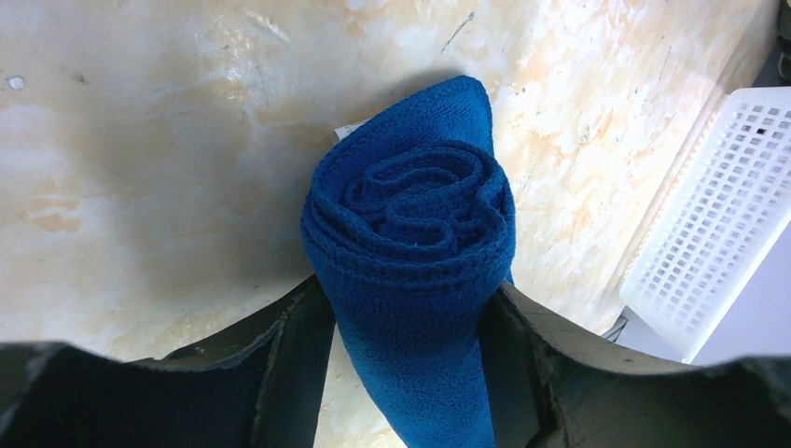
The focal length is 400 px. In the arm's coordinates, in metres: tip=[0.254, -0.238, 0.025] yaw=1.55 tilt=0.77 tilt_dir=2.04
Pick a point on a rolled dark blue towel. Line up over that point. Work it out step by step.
Rolled dark blue towel: pixel (410, 215)
Where the gripper would land: (370, 253)
Error right in the picture ≈ -0.010 m, after correcting for the viewing angle (in raw pixels, the point is right of the landing spot)
Error up in the picture ≈ 0.035 m
Picture right, in the arm's axes = (cos(yaw), sin(yaw)) = (cos(1.55), sin(1.55)) = (0.021, 1.000)
Picture up, in the arm's axes = (-sin(yaw), cos(yaw)) = (-1.000, 0.021)
Move = error right × picture right + error up × picture up = -0.010 × (0.021, 1.000) + 0.035 × (-1.000, 0.021) = (-0.035, -0.009) m
Target = tip + move = (0.254, -0.238) + (-0.035, -0.009) = (0.219, -0.247) m
Distance to move = √((-0.035)² + (-0.009)²) = 0.036 m
Already lined up (within 0.02 m)? 0.036 ≥ 0.02, so no
